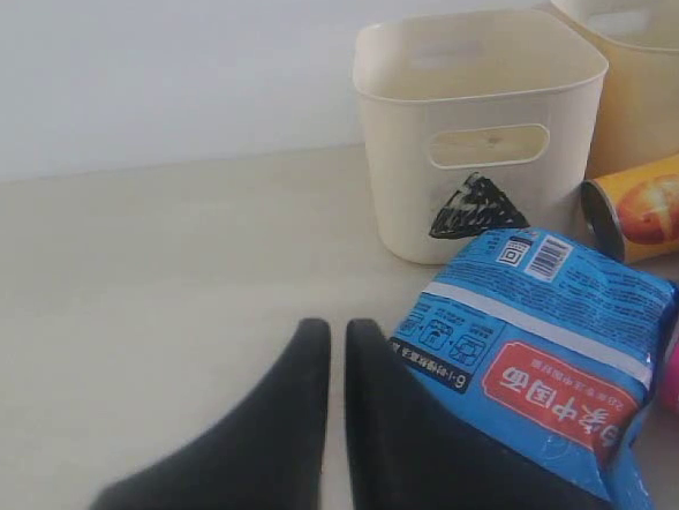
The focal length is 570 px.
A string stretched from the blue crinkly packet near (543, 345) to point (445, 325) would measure 5.0 cm.
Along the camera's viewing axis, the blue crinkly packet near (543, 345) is 28.3 cm out.
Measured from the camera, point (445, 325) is 30.5 cm away.
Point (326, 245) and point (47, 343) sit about 23.0 cm from each other.
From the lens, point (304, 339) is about 10.8 cm away.
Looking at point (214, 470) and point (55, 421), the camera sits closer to point (214, 470).
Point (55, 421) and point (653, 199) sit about 41.5 cm from each other.
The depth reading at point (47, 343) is 43.5 cm.
